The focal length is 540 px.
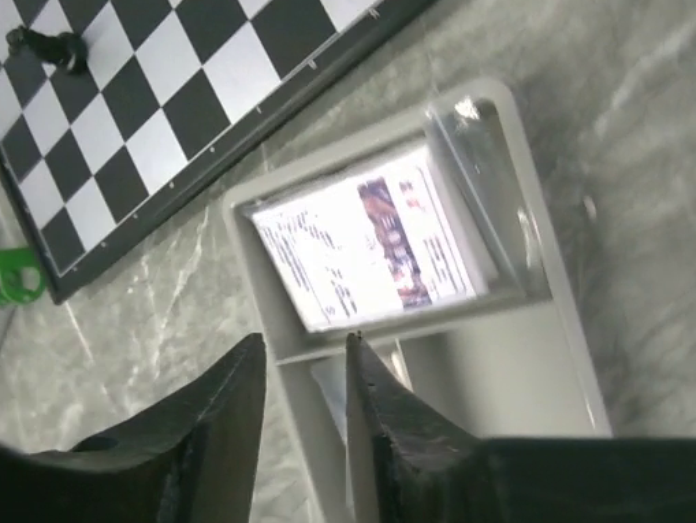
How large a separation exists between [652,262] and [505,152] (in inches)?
2.84

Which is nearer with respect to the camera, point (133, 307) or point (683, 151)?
point (683, 151)

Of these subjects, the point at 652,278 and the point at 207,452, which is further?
the point at 652,278

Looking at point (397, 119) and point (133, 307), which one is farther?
point (133, 307)

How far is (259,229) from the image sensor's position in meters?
0.26

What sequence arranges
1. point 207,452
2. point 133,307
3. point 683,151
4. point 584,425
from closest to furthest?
point 207,452, point 683,151, point 584,425, point 133,307

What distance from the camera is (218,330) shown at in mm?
322

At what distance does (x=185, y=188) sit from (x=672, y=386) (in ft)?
0.82

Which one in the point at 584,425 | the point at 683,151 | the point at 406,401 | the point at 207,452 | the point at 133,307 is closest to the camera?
the point at 207,452

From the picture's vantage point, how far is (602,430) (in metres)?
0.20

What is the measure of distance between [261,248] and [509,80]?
0.14 metres

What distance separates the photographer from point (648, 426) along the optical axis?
22.1cm

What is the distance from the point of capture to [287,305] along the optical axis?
273mm

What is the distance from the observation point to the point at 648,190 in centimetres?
21.3

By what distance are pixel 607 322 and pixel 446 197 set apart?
8.5 cm

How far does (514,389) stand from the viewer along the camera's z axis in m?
0.24

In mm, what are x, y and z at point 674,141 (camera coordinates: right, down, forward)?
(123, -45, 207)

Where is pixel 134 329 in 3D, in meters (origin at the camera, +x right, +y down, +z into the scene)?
(-0.145, 0.046, 0.357)

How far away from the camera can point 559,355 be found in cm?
23.2

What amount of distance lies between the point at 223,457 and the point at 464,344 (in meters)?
0.19

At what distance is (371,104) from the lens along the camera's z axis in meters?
0.26

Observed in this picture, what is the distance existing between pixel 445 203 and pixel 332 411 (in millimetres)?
125

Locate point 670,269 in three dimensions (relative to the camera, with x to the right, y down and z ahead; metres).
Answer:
(0.125, 0.003, 0.212)
